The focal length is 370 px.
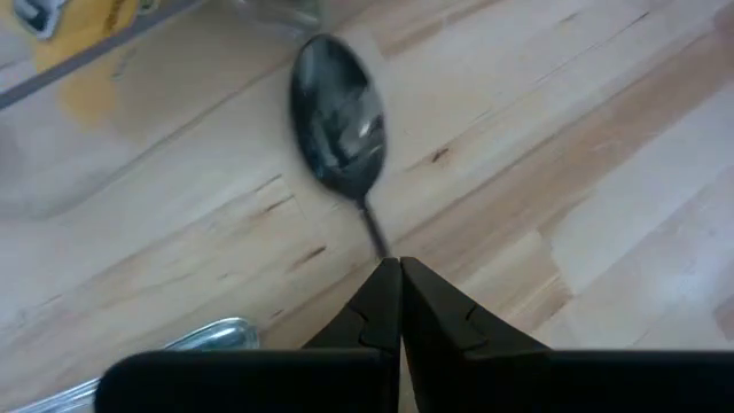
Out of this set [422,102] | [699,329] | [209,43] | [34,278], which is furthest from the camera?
[699,329]

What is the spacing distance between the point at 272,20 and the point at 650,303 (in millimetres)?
250

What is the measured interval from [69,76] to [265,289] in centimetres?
11.2

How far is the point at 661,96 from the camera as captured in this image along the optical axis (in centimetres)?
22.4

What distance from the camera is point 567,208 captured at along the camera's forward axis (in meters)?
0.199

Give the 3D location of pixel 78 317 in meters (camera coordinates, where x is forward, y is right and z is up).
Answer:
(0.137, -0.108, -0.040)

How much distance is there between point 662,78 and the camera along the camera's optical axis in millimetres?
226

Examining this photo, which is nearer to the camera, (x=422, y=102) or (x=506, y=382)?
(x=506, y=382)

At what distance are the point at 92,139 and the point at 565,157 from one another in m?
0.222

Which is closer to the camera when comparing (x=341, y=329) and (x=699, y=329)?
(x=341, y=329)

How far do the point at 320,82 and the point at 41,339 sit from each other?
0.141 m

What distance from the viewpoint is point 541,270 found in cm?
19.2

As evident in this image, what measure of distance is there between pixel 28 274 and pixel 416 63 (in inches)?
7.16

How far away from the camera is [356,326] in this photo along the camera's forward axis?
65mm

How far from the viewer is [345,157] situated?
0.508 feet

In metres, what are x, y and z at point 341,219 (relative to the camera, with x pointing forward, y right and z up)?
(0.166, -0.013, -0.004)

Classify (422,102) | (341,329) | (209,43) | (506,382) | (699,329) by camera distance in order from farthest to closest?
(699,329)
(422,102)
(209,43)
(341,329)
(506,382)

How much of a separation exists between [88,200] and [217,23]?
0.089m

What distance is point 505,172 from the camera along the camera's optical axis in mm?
190

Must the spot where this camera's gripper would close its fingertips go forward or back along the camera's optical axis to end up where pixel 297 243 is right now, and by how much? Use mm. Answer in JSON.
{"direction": "forward", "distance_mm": 50}

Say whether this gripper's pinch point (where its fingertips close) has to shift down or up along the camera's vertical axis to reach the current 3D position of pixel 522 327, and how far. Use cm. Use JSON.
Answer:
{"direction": "down", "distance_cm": 4.0}

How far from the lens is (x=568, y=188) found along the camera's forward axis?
0.200 m

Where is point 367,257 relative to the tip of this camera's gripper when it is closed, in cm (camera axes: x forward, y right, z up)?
(5.8, -1.1, -0.2)

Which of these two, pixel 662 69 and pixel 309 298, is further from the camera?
pixel 662 69

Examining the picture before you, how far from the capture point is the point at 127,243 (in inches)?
5.62

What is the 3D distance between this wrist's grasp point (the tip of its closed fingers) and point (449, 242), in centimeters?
7.5

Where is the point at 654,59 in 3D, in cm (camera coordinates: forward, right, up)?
(22.5, 17.5, 9.2)
